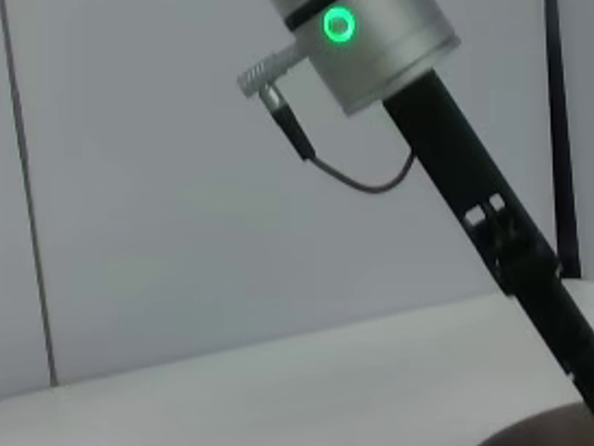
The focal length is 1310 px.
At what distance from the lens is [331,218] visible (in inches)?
37.84

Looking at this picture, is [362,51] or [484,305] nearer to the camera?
[362,51]

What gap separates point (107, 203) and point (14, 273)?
3.05 inches

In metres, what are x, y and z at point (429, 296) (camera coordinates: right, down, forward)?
(0.100, 0.056, 1.006)

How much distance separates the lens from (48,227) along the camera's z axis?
2.904 ft

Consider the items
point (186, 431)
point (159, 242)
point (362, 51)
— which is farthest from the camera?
point (159, 242)

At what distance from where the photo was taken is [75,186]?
2.905 ft

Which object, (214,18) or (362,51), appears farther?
(214,18)

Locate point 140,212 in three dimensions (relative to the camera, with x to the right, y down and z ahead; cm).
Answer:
(-10.8, -0.7, 90.6)

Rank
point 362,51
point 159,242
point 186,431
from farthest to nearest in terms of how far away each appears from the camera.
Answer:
1. point 159,242
2. point 186,431
3. point 362,51

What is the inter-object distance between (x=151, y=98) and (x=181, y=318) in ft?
0.524

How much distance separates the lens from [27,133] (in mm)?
865

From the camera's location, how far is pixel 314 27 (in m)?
0.488

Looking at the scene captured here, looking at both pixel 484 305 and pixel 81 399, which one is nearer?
pixel 81 399

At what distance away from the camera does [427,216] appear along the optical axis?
0.990 metres

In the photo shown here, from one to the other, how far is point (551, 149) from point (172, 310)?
31.9 centimetres

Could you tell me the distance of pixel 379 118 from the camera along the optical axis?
0.958 meters

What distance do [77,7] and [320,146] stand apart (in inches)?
8.03

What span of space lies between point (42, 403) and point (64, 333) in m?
0.050

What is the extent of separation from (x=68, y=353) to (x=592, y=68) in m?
0.428

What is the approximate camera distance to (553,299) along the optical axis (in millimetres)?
523

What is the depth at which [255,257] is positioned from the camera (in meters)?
0.946

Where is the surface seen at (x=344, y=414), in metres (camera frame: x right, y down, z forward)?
(0.029, 0.117, 0.820)
